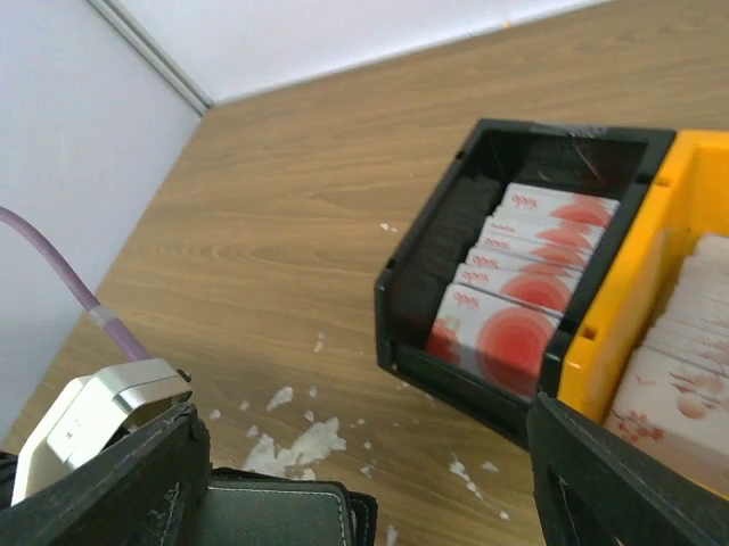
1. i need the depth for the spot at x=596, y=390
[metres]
0.215
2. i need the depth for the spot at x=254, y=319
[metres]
0.436
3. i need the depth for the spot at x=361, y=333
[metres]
0.363
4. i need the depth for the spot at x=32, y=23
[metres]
0.604
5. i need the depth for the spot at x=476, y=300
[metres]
0.302
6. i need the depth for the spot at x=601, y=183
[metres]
0.283
